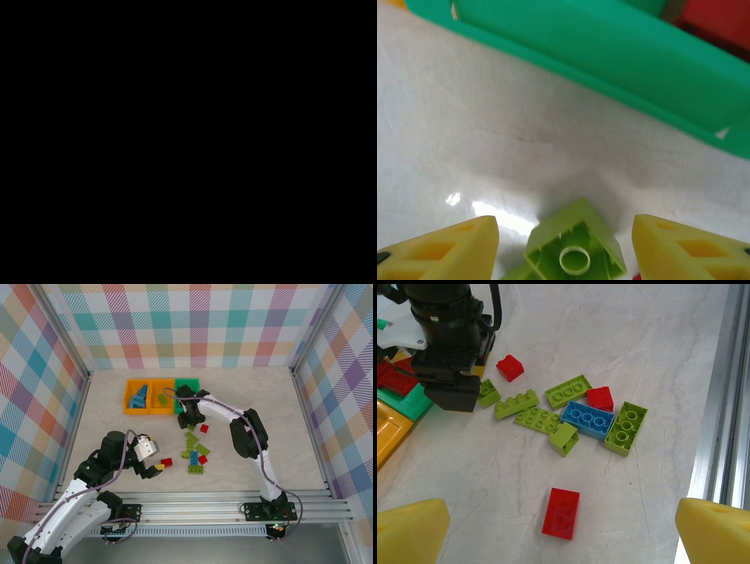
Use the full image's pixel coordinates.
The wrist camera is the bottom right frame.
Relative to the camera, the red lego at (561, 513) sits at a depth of 0.24 m.
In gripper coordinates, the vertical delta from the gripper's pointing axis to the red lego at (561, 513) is 0.12 m down.
